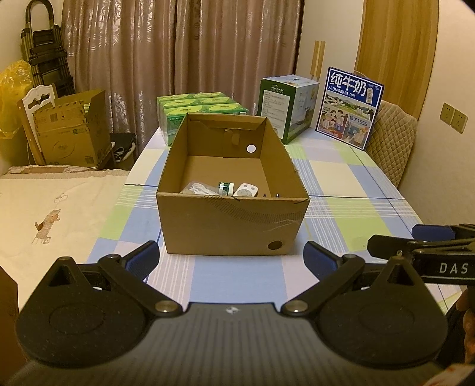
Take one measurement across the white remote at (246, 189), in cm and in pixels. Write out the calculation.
True size ≈ 4.8 cm
Opposite edges: (236, 189), (257, 189)
Size in the image = 257 - 236 = 21 px
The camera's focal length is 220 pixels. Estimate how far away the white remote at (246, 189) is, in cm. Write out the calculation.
Distance = focal length · true size / size in the image = 220 · 4.8 / 21 = 50.3 cm
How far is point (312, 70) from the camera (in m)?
1.106
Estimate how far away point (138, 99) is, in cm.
154.6
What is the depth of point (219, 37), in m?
1.336
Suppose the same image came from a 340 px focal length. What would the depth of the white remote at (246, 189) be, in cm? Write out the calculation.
Distance = focal length · true size / size in the image = 340 · 4.8 / 21 = 77.7 cm
